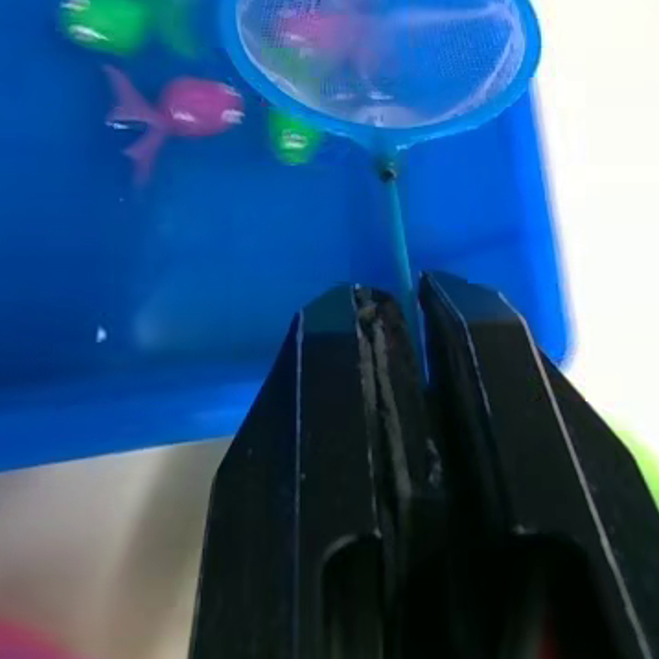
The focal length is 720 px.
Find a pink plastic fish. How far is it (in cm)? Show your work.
Position in the image: (196, 107)
Edge pixels: (123, 126), (221, 83)
Size in pixels = √((221 − 123)² + (126 − 83)²) = 107 px
Physical size ≈ 3.1 cm
Depth = focal length × physical size / size in pixels = 720 × 3.1 / 107 = 20.9 cm
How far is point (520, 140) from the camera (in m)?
0.211
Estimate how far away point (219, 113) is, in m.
0.213
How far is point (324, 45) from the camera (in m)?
0.169
